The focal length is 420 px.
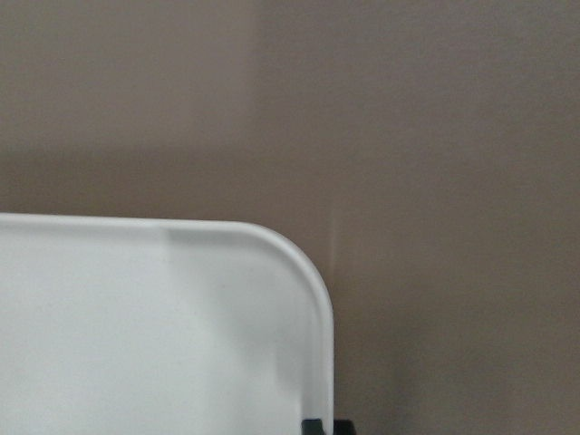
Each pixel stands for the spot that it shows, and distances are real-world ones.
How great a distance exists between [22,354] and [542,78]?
0.238 meters

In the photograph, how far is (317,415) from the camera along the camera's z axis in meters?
0.172

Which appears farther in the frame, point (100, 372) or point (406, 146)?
point (100, 372)

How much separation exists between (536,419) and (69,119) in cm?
24.5

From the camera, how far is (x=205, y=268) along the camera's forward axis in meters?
0.178

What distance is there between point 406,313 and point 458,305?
0.020 metres

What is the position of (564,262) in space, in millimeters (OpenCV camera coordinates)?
(99, 17, 152)

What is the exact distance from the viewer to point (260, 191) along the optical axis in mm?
181

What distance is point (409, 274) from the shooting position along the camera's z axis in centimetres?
17.0

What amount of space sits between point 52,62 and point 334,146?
0.142m

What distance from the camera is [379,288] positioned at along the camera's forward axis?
0.175 metres

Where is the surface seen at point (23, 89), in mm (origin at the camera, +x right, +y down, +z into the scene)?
(-133, -63, 207)

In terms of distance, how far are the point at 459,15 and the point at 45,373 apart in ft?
0.729

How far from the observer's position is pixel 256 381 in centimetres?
17.6

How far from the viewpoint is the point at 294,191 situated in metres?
0.177

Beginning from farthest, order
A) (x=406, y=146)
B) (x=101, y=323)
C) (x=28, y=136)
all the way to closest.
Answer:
1. (x=28, y=136)
2. (x=101, y=323)
3. (x=406, y=146)

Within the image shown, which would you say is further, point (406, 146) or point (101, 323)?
point (101, 323)

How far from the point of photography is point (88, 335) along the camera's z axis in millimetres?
183

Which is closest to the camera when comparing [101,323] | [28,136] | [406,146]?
[406,146]

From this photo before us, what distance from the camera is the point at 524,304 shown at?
0.522ft

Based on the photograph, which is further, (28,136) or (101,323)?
(28,136)

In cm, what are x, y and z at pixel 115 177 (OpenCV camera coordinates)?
(-8.5, -1.9, 20.2)

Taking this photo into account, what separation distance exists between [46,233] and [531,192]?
200 mm
